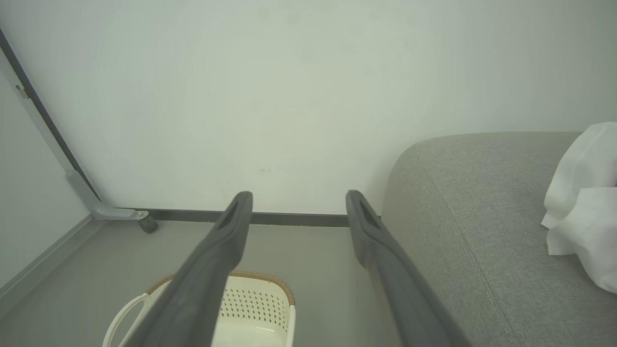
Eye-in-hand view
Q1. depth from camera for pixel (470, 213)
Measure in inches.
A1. Roughly 11.1in

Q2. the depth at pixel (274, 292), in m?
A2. Roughly 0.454m

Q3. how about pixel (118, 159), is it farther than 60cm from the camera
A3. Yep

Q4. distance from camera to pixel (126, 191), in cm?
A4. Roughly 79.6cm

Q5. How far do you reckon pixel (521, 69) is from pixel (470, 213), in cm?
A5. Roughly 36.8cm

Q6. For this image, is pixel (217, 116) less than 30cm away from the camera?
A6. Nope

